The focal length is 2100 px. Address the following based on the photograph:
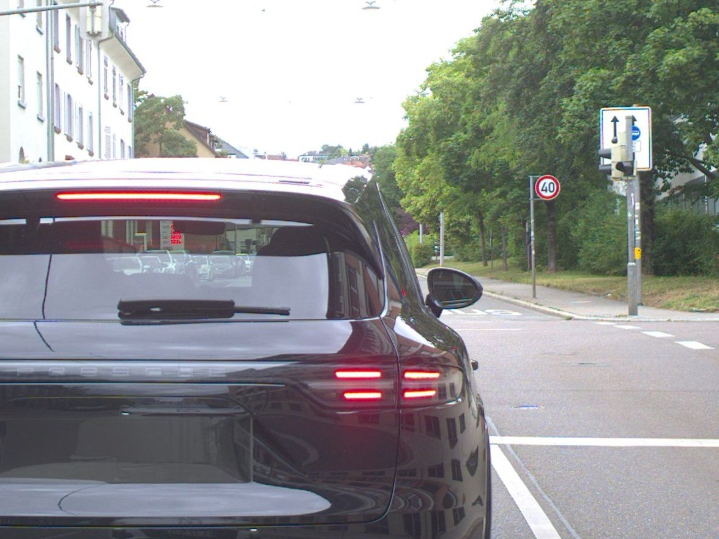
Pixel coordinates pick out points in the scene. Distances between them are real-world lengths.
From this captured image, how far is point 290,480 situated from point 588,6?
130 ft

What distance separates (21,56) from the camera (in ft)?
225

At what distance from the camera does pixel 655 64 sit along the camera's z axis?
4275cm

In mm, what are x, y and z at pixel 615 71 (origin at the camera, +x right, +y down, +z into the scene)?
(5323, -4088, 43522)

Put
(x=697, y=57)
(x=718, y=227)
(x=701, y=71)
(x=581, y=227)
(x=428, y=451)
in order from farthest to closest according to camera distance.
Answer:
(x=581, y=227), (x=718, y=227), (x=701, y=71), (x=697, y=57), (x=428, y=451)

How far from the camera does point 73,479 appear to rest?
5285mm

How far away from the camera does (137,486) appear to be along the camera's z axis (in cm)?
527

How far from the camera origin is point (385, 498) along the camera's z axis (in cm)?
538

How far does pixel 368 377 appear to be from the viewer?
5446 mm

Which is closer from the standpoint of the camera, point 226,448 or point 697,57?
point 226,448

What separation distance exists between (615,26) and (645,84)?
1.58m

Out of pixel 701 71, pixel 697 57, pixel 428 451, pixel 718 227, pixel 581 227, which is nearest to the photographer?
pixel 428 451

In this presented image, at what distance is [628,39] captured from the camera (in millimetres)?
43681

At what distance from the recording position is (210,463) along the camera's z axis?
17.6 feet

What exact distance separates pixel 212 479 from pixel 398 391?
0.53 meters

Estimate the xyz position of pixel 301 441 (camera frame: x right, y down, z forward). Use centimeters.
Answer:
(-14, 43, 528)

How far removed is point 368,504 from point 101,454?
697mm

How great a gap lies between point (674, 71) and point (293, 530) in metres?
38.0

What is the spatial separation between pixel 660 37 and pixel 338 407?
3938 centimetres

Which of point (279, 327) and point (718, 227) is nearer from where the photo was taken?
point (279, 327)

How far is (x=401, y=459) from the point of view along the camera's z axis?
17.5 feet

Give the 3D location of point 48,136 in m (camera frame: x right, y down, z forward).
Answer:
(-10.71, -4.55, 72.28)

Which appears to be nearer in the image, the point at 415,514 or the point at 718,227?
the point at 415,514
